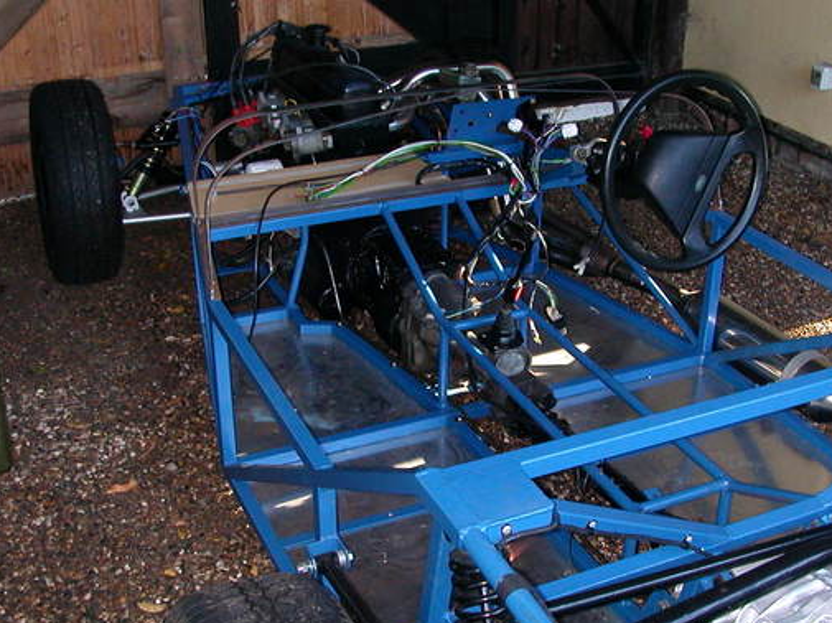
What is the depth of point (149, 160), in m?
3.377
